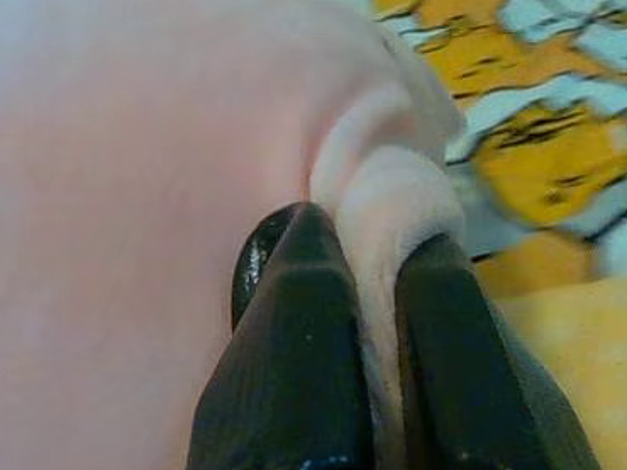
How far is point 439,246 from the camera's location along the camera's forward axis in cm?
8.0

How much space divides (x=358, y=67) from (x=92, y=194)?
0.050 metres

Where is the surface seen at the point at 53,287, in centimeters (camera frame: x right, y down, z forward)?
(-3.7, 0.7, 9.9)

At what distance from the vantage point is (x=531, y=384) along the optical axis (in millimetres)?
67

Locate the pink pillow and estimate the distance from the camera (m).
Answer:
[14,207], 0.105 m

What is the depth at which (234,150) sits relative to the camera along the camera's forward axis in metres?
0.115

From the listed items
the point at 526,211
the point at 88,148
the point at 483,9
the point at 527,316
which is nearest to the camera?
the point at 88,148

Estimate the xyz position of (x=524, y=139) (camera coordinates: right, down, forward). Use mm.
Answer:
(139, -63, 459)

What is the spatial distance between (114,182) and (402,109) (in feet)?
0.158

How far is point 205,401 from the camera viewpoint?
6.9 cm

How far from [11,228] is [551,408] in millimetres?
78

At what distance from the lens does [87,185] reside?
110 mm

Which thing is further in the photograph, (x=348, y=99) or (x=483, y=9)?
(x=483, y=9)

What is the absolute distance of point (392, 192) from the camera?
0.086m

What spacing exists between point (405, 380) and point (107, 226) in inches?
2.27

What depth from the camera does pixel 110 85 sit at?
119 mm

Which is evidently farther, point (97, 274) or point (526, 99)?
point (526, 99)

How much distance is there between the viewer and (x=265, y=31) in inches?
4.95
